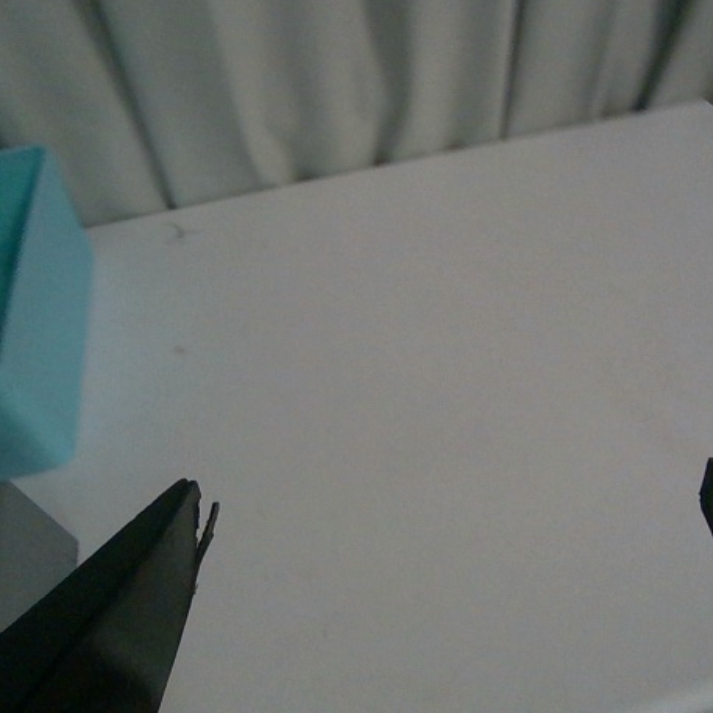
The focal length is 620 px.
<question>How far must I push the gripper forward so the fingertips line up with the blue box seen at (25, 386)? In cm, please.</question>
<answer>21.8 centimetres</answer>
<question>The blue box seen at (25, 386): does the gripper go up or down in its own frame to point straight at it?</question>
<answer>down</answer>
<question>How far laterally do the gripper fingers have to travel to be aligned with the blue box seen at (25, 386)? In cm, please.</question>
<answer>20.9 centimetres to the left</answer>
